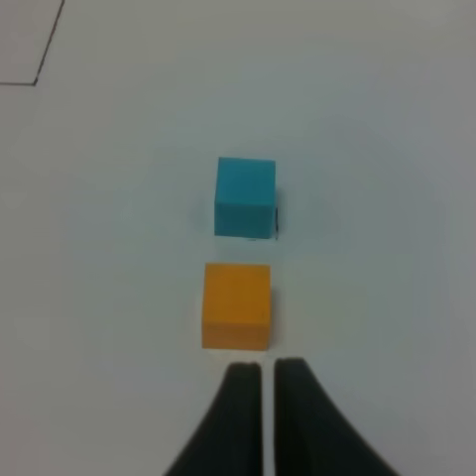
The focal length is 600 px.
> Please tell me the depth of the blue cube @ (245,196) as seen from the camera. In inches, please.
15.9 inches
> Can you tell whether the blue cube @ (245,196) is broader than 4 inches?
no
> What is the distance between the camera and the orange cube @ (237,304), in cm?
35.7 centimeters
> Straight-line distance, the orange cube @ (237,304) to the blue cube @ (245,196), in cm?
8.3 centimeters
